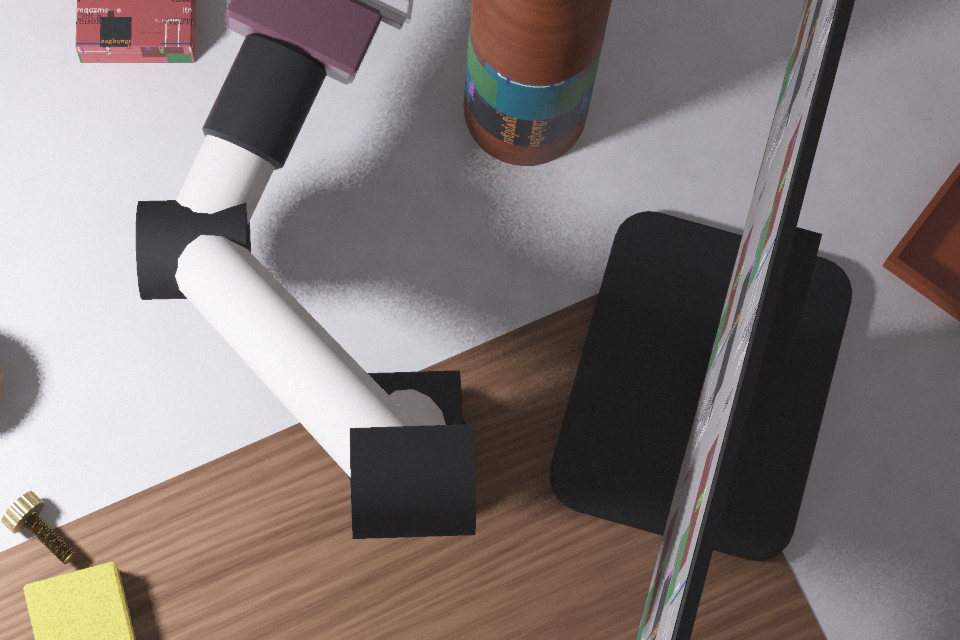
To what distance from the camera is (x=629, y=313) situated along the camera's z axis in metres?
1.689

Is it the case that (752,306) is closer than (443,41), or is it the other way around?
(752,306)

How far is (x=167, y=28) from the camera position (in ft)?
5.622

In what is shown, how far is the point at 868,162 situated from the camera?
5.699 feet

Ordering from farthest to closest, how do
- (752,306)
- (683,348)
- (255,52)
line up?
(683,348), (255,52), (752,306)

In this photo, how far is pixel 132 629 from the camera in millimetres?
1609

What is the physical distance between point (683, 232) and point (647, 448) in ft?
0.514

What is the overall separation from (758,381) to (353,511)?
0.309 metres

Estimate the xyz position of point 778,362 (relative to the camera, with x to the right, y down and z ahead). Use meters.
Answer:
(0.205, 0.029, 1.683)

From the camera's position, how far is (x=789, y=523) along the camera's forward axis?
5.419ft

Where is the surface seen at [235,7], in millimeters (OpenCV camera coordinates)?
(-157, -200, 1572)

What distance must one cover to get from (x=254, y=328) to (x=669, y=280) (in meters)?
0.340

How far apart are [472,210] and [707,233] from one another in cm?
16.5

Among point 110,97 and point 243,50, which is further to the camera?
point 110,97

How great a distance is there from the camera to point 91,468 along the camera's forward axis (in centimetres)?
165.7

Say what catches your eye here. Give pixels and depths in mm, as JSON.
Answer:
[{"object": "monitor", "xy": [671, 351], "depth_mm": 1682}]

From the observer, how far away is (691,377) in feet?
5.504

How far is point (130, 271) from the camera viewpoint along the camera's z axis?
1.696 m
